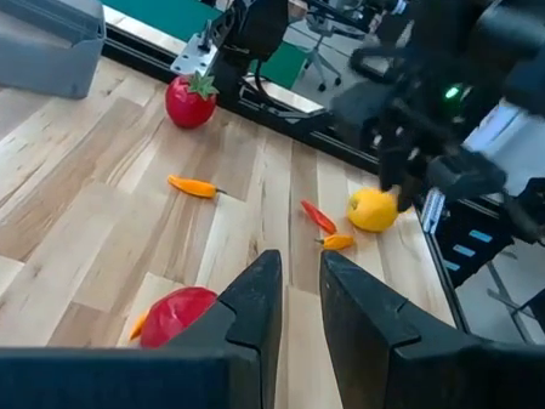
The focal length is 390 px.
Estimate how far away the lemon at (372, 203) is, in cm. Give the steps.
Real size ≈ 5.6 cm
Edges: (372, 188), (372, 231)
Size in pixels = 231 - 188 = 43 px
Depth = focal length · real size / size in pixels = 390 · 5.6 / 43 = 50.8 cm
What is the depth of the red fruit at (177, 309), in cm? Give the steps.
Real size ≈ 5.6 cm
Edges: (140, 337), (206, 289)
Size in pixels = √((206 - 140)² + (337 - 289)²) = 82 px
Depth = focal length · real size / size in pixels = 390 · 5.6 / 82 = 26.6 cm
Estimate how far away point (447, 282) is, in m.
0.521
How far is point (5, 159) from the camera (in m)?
0.365
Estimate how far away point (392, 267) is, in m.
0.498
